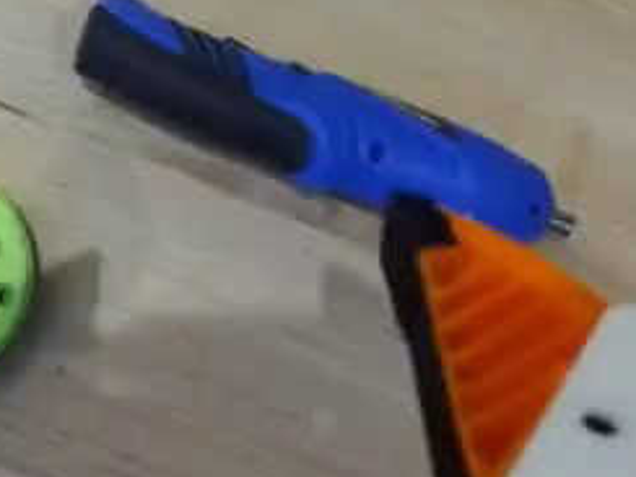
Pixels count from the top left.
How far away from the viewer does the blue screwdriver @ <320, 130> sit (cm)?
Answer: 36.4 cm
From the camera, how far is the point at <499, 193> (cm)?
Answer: 38.3 cm
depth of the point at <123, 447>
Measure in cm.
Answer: 37.7 cm
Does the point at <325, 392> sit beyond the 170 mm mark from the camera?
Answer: yes
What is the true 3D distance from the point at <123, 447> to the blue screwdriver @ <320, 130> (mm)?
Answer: 147 mm
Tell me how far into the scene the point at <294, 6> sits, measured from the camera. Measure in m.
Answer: 0.419 m
